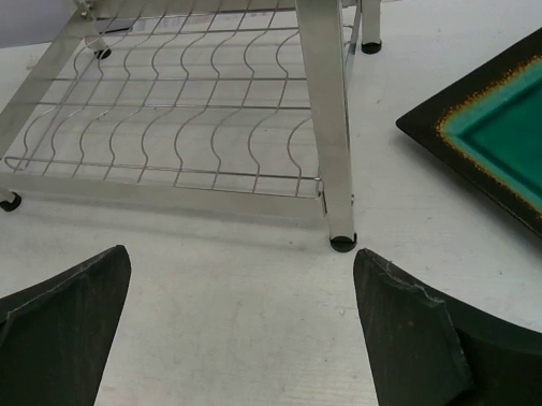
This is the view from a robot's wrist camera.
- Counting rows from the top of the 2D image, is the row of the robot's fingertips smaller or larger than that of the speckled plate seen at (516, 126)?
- Larger.
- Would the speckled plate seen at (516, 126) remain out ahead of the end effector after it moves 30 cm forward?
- No.
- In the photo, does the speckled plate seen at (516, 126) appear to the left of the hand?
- No.
